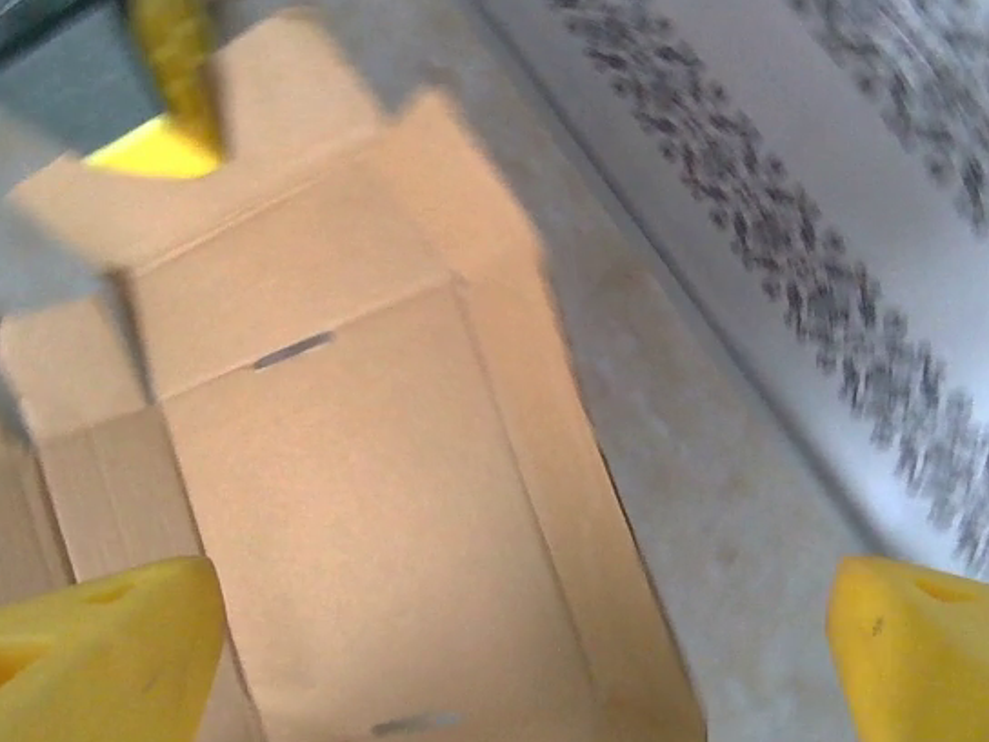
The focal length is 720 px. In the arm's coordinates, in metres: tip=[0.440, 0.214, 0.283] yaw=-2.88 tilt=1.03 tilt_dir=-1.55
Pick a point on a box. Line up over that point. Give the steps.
Box: at (355, 426)
Going straight down, the gripper lands at: (304, 694)
Error right in the picture ≈ -0.002 m
Error up in the picture ≈ 0.085 m
Picture right, in the arm's axes = (cos(yaw), sin(yaw)) = (cos(-2.88), sin(-2.88)) = (-0.966, -0.259)
Picture up, in the arm's axes = (-sin(yaw), cos(yaw)) = (0.259, -0.966)
Move = error right × picture right + error up × picture up = -0.002 × (-0.966, -0.259) + 0.085 × (0.259, -0.966) = (0.024, -0.082) m
Goal = tip + move = (0.440, 0.214) + (0.024, -0.082) = (0.464, 0.132) m
Distance to move = √(0.024² + (-0.082)²) = 0.085 m
Lined up already (within 0.02 m)? 0.085 ≥ 0.02, so no
